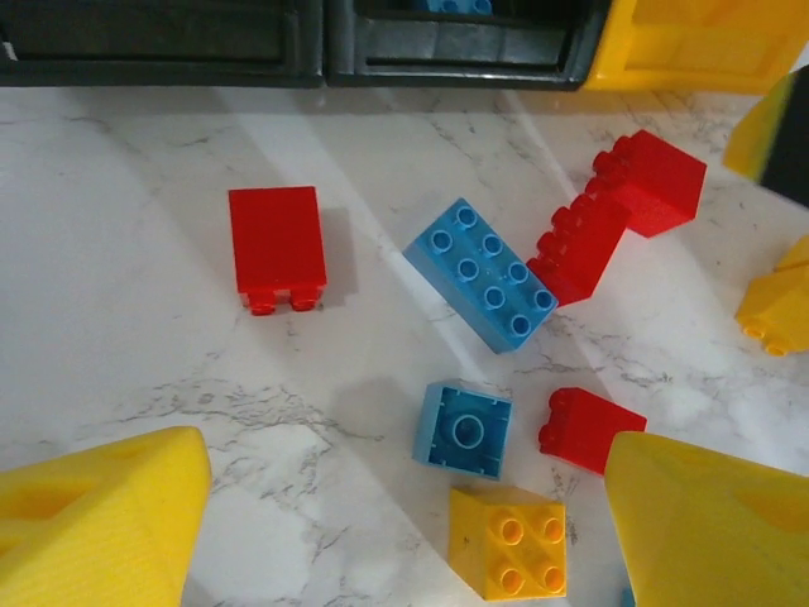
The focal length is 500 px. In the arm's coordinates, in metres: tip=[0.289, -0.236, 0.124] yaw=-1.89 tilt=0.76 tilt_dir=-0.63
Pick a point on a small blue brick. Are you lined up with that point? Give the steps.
Small blue brick: at (462, 430)
Going straight down, the gripper lands at: (331, 426)
Gap right in the picture ≈ 0.051 m
Gap up in the picture ≈ -0.001 m
Picture right, in the arm's axes = (cos(yaw), sin(yaw)) = (cos(-1.89), sin(-1.89)) = (-0.314, -0.949)
Picture up, in the arm's axes = (-sin(yaw), cos(yaw)) = (0.949, -0.314)
Move = gap right × picture right + gap up × picture up = 0.051 × (-0.314, -0.949) + (-0.001) × (0.949, -0.314) = (-0.017, -0.048) m
Goal = tip + move = (0.289, -0.236) + (-0.017, -0.048) = (0.272, -0.284) m
Length of the move = √((-0.017)² + (-0.048)²) = 0.051 m
Lined up (within 0.02 m)? 0.051 ≥ 0.02, so no
